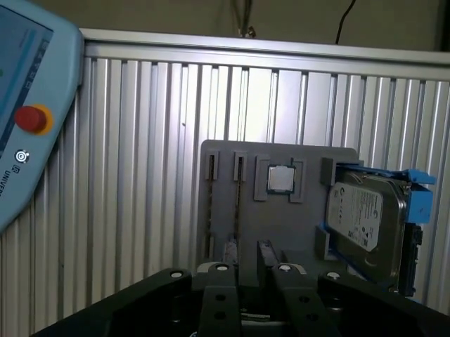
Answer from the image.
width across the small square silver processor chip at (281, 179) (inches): 1.3
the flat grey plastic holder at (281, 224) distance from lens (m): 0.374
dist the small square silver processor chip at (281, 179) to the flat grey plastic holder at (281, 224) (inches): 2.5
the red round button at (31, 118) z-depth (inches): 12.5
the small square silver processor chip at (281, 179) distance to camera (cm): 35.8
